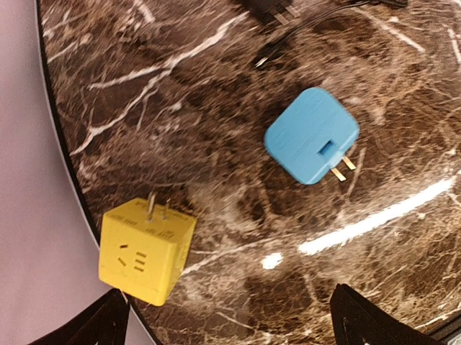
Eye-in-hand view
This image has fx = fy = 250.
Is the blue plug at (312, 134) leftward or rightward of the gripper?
For the blue plug at (312, 134), it's right.

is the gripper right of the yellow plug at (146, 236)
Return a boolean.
true

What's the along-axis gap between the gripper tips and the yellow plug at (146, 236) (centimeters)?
6.3 cm from the fingertips.

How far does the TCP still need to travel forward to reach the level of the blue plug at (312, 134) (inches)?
4.3 in in the pointing direction.

